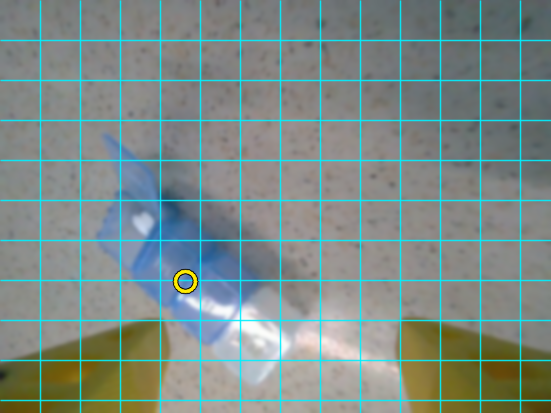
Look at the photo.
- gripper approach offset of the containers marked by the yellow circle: 6 cm
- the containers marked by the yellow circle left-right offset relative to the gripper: 5 cm left
